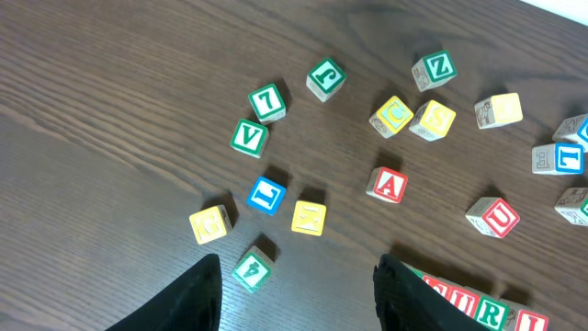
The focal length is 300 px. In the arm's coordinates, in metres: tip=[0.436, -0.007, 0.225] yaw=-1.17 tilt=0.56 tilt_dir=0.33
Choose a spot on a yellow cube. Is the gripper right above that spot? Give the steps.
Yellow cube: at (309, 211)
Going straight down, the gripper lands at: (285, 219)
Error right in the picture ~ 0.023 m
Error up in the picture ~ 0.010 m
Picture right, in the arm's axes = (cos(yaw), sin(yaw)) = (cos(-1.17), sin(-1.17)) = (0.390, -0.921)
Picture up, in the arm's axes = (-sin(yaw), cos(yaw)) = (0.921, 0.390)
Move = error right * picture right + error up * picture up = 0.023 * (0.390, -0.921) + 0.010 * (0.921, 0.390) = (0.018, -0.017) m
Target = tip + move = (0.436, -0.007) + (0.018, -0.017) = (0.454, -0.024) m
Distance to move = sqrt(0.018**2 + (-0.017)**2) = 0.025 m
Lined up (within 0.02 m)? 0.025 >= 0.02, so no
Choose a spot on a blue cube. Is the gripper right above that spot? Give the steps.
Blue cube: at (268, 192)
Going straight down, the gripper lands at: (285, 219)
Error right in the picture ~ -0.017 m
Error up in the picture ~ 0.029 m
Picture right, in the arm's axes = (cos(yaw), sin(yaw)) = (cos(-1.17), sin(-1.17)) = (0.390, -0.921)
Picture up, in the arm's axes = (-sin(yaw), cos(yaw)) = (0.921, 0.390)
Move = error right * picture right + error up * picture up = -0.017 * (0.390, -0.921) + 0.029 * (0.921, 0.390) = (0.020, 0.027) m
Target = tip + move = (0.436, -0.007) + (0.020, 0.027) = (0.456, 0.020) m
Distance to move = sqrt(0.020**2 + 0.027**2) = 0.034 m
Lined up (within 0.02 m)? 0.034 >= 0.02, so no
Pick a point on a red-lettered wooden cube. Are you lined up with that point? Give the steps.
Red-lettered wooden cube: at (387, 184)
Going straight down, the gripper lands at: (285, 219)
Error right in the picture ~ 0.101 m
Error up in the picture ~ 0.039 m
Picture right, in the arm's axes = (cos(yaw), sin(yaw)) = (cos(-1.17), sin(-1.17)) = (0.390, -0.921)
Picture up, in the arm's axes = (-sin(yaw), cos(yaw)) = (0.921, 0.390)
Move = error right * picture right + error up * picture up = 0.101 * (0.390, -0.921) + 0.039 * (0.921, 0.390) = (0.075, -0.078) m
Target = tip + move = (0.436, -0.007) + (0.075, -0.078) = (0.511, -0.085) m
Distance to move = sqrt(0.075**2 + (-0.078)**2) = 0.108 m
Lined up (within 0.02 m)? 0.108 >= 0.02, so no
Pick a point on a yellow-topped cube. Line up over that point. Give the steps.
Yellow-topped cube: at (392, 116)
Going straight down, the gripper lands at: (285, 219)
Error right in the picture ~ 0.108 m
Error up in the picture ~ 0.107 m
Picture right, in the arm's axes = (cos(yaw), sin(yaw)) = (cos(-1.17), sin(-1.17)) = (0.390, -0.921)
Picture up, in the arm's axes = (-sin(yaw), cos(yaw)) = (0.921, 0.390)
Move = error right * picture right + error up * picture up = 0.108 * (0.390, -0.921) + 0.107 * (0.921, 0.390) = (0.141, -0.058) m
Target = tip + move = (0.436, -0.007) + (0.141, -0.058) = (0.577, -0.065) m
Distance to move = sqrt(0.141**2 + (-0.058)**2) = 0.152 m
Lined up already (within 0.02 m)? 0.152 >= 0.02, so no
